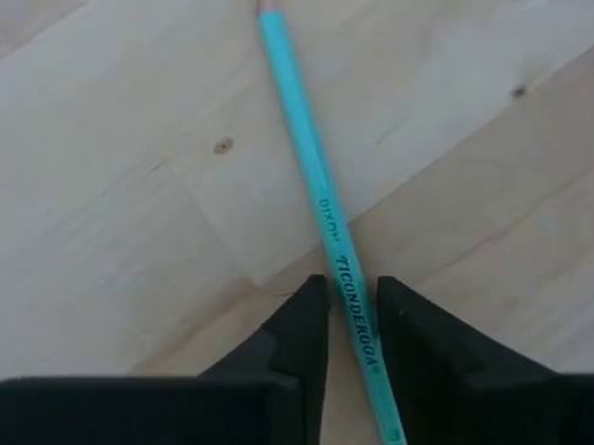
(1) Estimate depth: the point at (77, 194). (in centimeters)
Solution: That's 11.0cm.
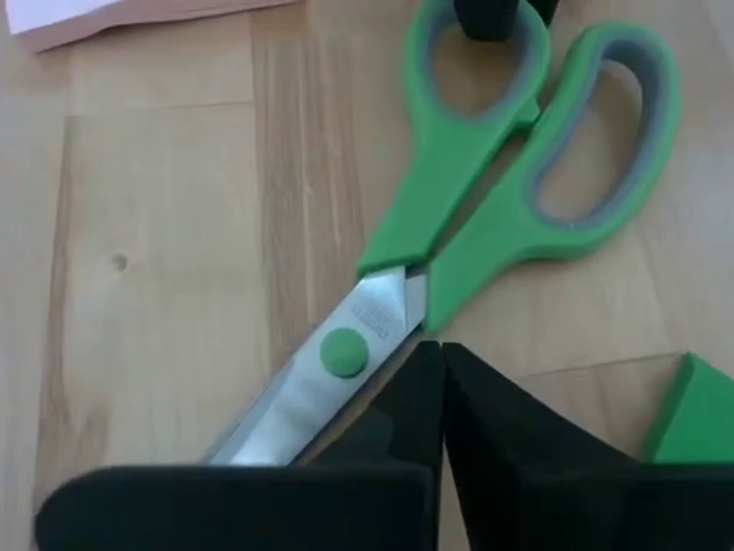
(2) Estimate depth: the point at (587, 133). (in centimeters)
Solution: That's 11.7cm.
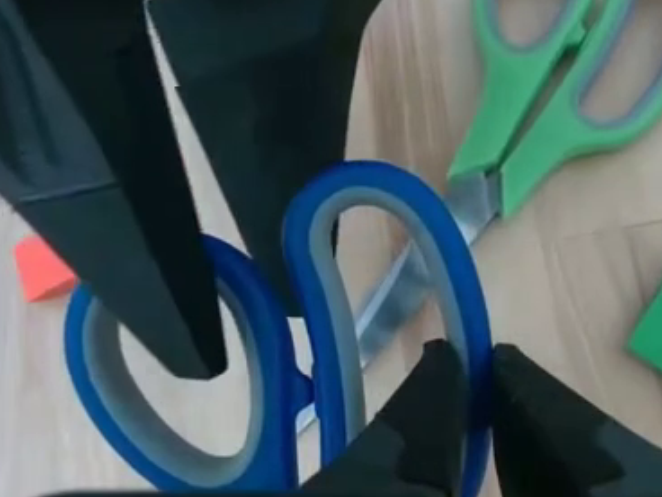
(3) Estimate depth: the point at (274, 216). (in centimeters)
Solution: That's 11.8cm.
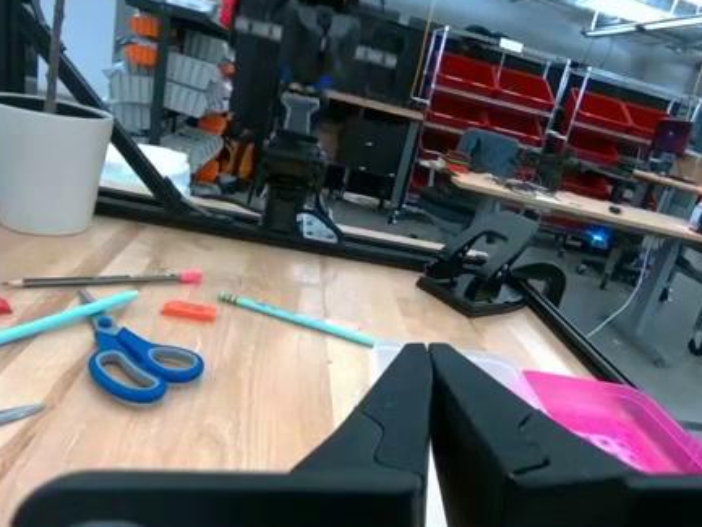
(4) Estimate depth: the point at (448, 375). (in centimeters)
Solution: That's 8.7cm.
